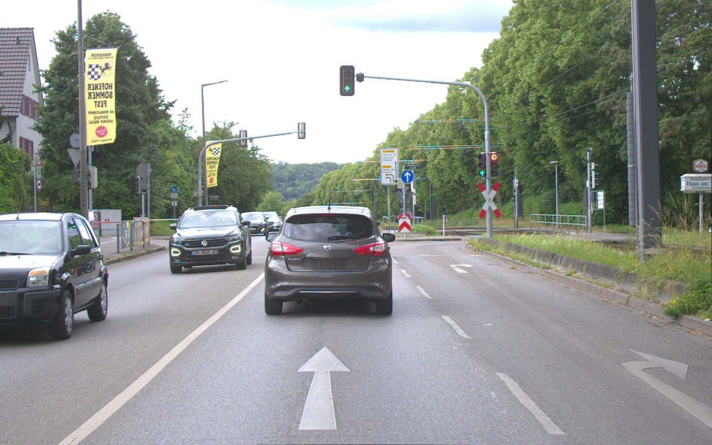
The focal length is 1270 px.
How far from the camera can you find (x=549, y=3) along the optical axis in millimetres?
73305

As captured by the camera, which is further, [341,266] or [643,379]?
[341,266]

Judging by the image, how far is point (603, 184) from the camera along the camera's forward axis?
6452 centimetres

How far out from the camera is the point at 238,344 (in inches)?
549

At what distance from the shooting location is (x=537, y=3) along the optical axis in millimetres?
74734

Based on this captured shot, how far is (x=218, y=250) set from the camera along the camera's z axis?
30008mm

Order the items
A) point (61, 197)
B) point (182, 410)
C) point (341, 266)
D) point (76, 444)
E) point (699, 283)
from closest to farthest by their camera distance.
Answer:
1. point (76, 444)
2. point (182, 410)
3. point (341, 266)
4. point (699, 283)
5. point (61, 197)

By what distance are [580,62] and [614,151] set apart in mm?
5328

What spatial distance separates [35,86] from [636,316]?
64.7 metres

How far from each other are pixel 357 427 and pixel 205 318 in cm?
876

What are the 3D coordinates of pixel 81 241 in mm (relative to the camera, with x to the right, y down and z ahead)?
(-3482, 302, 16257)

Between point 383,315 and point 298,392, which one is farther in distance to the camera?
point 383,315

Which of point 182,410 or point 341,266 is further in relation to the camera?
point 341,266

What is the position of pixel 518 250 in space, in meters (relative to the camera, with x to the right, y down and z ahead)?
(4.60, 0.90, 35.55)

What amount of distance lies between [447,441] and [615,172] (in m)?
64.3

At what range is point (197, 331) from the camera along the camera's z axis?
1541 cm

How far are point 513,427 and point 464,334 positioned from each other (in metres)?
6.19

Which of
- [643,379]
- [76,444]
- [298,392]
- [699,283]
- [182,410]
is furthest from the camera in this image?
[699,283]

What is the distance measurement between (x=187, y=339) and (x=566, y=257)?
15731 mm

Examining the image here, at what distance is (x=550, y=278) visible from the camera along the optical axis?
87.4 ft

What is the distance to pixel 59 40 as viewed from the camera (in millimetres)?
70837

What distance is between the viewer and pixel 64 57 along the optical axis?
69.4 metres

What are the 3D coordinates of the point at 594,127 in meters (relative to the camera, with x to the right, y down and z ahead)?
(13.67, -5.10, 72.16)
